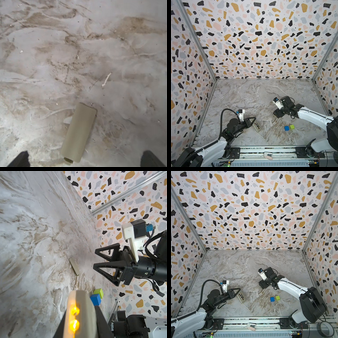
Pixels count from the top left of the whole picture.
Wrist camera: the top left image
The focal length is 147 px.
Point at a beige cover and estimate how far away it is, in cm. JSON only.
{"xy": [78, 133], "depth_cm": 16.7}
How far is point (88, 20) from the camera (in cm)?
18.6
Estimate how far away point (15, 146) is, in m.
0.169
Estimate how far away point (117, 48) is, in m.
0.180
